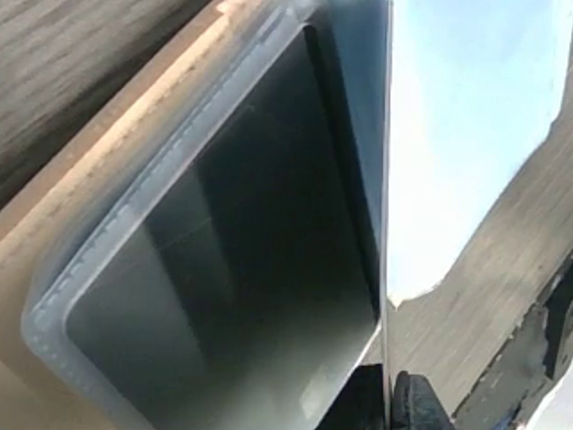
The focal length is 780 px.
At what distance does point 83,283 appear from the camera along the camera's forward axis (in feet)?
0.312

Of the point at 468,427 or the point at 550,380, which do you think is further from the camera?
the point at 550,380

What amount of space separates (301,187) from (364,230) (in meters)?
0.021

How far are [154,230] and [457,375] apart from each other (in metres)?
0.186

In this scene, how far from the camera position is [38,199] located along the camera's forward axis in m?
0.091

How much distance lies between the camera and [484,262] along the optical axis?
0.238 metres

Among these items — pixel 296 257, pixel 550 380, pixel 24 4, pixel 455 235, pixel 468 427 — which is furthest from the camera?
pixel 550 380

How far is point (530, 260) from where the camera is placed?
281mm

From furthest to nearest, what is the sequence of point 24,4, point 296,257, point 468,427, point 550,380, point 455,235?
point 550,380, point 468,427, point 455,235, point 296,257, point 24,4

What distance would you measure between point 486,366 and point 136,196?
225 mm

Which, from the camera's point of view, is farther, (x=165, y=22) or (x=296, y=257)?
(x=296, y=257)

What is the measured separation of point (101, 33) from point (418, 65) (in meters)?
0.061

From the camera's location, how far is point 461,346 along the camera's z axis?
10.06 inches

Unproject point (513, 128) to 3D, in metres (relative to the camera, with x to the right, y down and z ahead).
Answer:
(0.055, -0.021, 0.183)

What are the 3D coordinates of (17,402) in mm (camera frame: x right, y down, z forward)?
(-32, 22, 95)

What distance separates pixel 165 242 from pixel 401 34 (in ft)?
0.178

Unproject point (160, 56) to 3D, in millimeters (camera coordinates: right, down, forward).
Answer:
(-15, -19, 100)

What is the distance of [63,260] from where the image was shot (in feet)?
0.302

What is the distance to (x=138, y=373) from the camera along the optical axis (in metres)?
0.108

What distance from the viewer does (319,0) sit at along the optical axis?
0.113 metres

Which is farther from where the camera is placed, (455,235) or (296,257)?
(455,235)

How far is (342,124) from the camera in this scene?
125 mm

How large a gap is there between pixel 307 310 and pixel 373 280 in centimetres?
1.9
